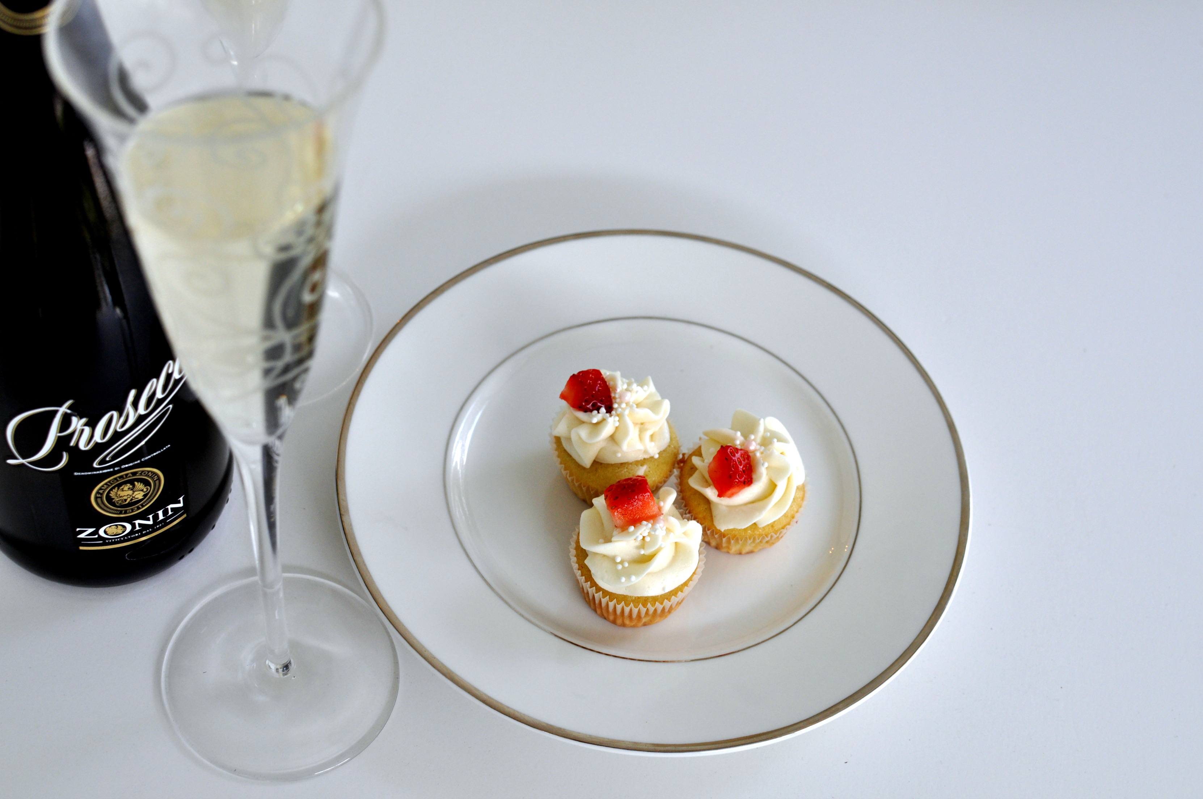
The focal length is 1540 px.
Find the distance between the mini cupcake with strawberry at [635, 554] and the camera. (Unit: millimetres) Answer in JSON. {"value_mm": 514}
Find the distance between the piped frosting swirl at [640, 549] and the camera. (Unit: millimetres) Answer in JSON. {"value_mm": 515}
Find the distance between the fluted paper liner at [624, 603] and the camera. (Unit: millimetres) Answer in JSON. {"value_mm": 509}
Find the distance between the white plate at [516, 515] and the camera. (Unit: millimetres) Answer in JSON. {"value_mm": 543}
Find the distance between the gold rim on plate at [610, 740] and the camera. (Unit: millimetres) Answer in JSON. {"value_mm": 464}
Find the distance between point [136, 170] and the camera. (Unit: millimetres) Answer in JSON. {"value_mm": 345}
